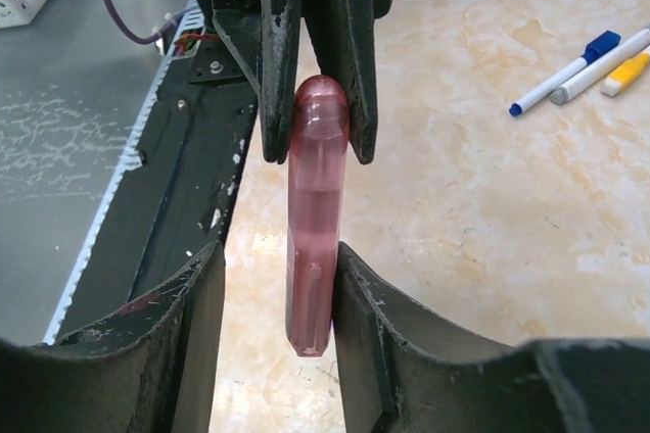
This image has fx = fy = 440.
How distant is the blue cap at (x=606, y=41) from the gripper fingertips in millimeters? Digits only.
340

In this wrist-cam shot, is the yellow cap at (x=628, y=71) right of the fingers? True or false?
true

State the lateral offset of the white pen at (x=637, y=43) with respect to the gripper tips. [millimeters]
269 to the right

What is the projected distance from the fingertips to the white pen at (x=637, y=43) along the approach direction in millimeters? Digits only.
219

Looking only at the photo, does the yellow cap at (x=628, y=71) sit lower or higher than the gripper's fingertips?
higher

